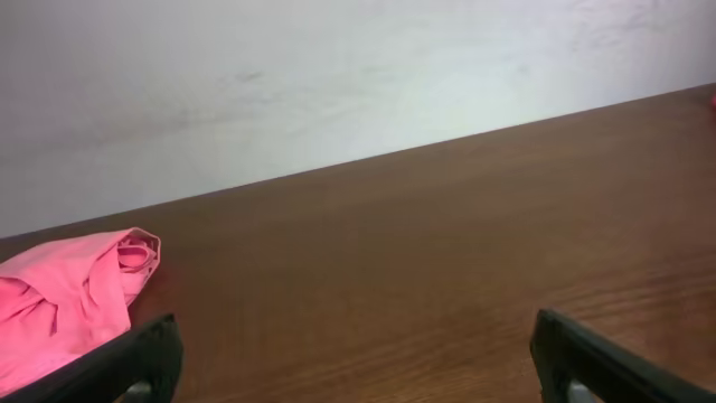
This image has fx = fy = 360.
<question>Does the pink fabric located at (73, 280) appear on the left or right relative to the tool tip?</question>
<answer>Left</answer>
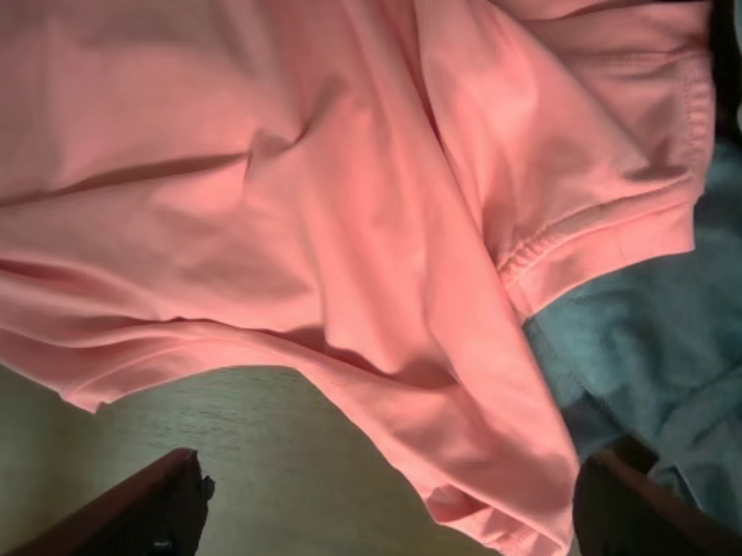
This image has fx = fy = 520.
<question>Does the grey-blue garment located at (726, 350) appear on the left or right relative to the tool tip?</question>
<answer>Right</answer>
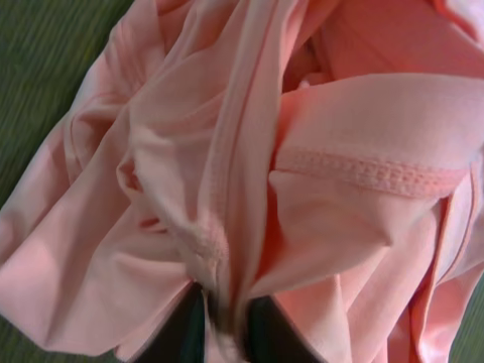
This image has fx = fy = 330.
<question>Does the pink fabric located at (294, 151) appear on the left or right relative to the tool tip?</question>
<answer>Right</answer>
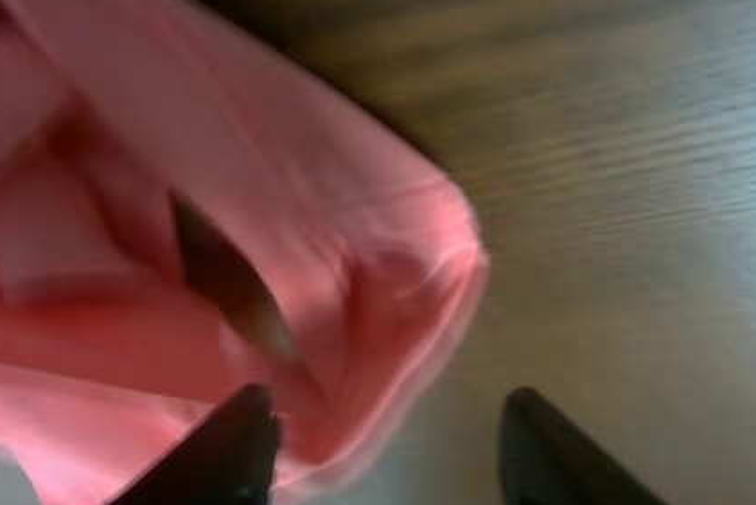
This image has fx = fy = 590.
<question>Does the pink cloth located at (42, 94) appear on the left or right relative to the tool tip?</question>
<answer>Left</answer>
